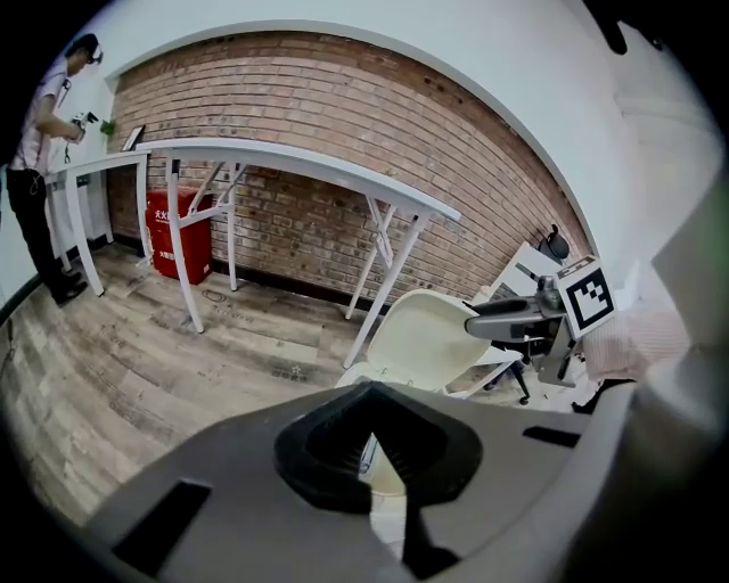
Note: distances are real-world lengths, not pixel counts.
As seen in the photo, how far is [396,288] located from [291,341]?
27.99 inches

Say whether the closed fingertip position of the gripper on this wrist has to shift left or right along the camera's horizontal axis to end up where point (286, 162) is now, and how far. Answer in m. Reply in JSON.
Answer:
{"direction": "left", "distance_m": 0.188}

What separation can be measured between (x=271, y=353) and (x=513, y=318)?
82.5cm

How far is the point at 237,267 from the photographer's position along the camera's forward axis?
3.023 feet

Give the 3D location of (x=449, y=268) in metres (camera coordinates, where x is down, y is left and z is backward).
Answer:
(-0.170, -0.532, -1.059)

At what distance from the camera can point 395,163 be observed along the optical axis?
706mm

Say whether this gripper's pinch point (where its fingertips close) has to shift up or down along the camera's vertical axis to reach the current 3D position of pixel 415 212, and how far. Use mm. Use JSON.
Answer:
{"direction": "up", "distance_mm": 259}

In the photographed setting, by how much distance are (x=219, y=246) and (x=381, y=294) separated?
1039 millimetres

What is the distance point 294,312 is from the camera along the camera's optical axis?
93.1 centimetres

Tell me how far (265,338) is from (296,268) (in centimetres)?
44.8

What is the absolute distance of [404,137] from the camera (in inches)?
24.98

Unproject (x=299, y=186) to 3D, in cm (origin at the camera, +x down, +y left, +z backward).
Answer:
(-53.2, 33.9, -73.1)

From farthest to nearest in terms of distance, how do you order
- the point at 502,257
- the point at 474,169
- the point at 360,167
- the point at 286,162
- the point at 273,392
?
the point at 502,257, the point at 474,169, the point at 273,392, the point at 286,162, the point at 360,167

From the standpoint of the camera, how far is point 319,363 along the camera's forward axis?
739mm

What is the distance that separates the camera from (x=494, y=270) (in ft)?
3.577

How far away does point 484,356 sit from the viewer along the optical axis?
1.651 feet

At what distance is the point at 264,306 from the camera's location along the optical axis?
0.876 meters

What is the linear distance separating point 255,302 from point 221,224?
0.502 metres

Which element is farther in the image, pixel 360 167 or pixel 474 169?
pixel 474 169

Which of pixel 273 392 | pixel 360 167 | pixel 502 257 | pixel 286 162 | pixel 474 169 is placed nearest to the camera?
pixel 360 167

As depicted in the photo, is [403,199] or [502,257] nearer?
[403,199]

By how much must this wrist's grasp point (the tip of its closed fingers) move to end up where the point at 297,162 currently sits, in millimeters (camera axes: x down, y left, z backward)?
(-343, 162, -197)

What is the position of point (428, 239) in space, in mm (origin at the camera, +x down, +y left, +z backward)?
(-316, -352, -942)

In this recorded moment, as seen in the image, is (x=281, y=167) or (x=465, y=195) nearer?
(x=281, y=167)

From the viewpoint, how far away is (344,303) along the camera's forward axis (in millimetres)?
1140

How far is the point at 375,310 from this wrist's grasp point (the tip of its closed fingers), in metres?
0.476

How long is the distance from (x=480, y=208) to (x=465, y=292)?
0.597 meters
